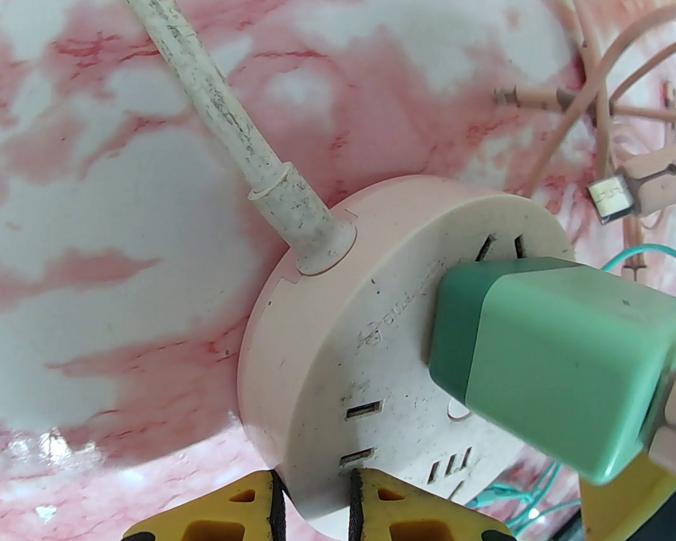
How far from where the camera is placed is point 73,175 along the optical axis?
6.9 centimetres

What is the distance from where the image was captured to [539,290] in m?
0.070

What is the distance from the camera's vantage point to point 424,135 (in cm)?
10.9

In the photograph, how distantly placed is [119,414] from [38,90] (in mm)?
72

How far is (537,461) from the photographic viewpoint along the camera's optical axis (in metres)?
0.219

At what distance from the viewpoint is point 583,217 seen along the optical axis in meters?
0.169

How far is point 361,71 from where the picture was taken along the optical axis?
0.311 ft

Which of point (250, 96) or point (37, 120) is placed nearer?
point (37, 120)

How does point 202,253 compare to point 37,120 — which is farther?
point 202,253

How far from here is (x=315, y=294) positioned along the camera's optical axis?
7.9 centimetres

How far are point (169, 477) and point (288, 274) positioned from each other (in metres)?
0.063

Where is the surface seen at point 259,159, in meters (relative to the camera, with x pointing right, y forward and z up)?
(-0.015, 0.081, 0.022)

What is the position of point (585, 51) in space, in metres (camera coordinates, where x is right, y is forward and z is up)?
(0.110, 0.143, 0.095)

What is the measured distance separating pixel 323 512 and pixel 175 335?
0.052 meters

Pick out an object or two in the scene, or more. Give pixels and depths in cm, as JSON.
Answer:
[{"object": "green plug", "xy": [555, 361], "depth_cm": 6.4}, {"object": "round pink socket", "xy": [364, 303], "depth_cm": 7.4}]

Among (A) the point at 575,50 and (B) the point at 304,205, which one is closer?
(B) the point at 304,205

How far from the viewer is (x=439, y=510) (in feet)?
0.229
